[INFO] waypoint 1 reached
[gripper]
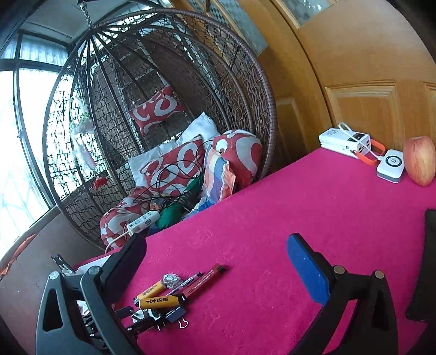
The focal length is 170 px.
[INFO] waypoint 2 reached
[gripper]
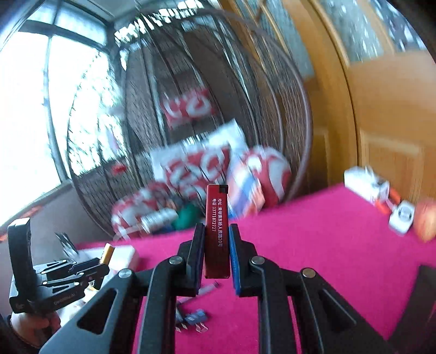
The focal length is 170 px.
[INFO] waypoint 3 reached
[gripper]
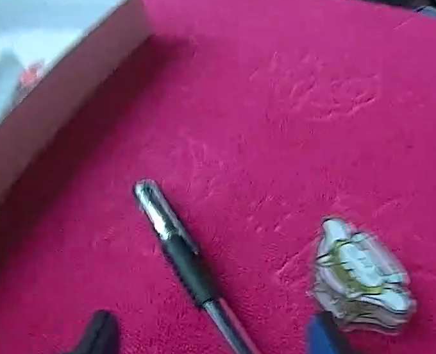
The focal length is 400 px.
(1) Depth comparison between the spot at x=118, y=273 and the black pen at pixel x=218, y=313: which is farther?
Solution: the spot at x=118, y=273
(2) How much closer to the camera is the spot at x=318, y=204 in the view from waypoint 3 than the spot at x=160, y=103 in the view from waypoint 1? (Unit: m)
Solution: 0.688 m
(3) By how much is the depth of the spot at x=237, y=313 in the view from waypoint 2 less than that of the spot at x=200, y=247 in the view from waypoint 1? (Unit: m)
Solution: 0.119 m
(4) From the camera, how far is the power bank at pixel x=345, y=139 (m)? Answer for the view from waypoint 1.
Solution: approx. 0.306 m
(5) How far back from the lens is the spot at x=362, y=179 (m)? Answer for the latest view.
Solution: approx. 0.145 m
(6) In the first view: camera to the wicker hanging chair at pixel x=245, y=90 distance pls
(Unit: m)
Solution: approx. 0.585 m
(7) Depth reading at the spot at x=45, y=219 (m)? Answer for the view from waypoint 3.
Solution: approx. 0.163 m
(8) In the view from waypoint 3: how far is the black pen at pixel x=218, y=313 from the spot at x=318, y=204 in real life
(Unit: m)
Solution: approx. 0.055 m
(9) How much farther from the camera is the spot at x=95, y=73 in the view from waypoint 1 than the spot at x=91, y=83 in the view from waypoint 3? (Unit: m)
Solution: 0.426 m
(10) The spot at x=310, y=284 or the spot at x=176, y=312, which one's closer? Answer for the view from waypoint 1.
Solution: the spot at x=310, y=284
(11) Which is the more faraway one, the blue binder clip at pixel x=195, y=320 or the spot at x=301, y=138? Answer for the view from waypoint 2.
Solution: the spot at x=301, y=138
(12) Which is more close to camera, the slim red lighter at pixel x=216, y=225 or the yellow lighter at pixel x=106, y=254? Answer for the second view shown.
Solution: the slim red lighter
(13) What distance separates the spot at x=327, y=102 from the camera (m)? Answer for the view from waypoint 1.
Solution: approx. 0.371 m
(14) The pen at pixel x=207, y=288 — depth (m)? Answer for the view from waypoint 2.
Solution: approx. 0.268 m
